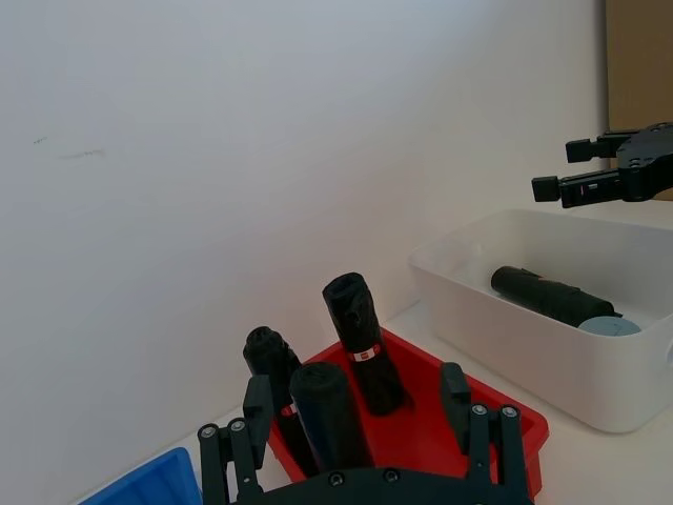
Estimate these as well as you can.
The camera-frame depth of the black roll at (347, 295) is 392 mm.
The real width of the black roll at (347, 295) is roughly 38 mm.
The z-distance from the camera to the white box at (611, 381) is 323 mm.
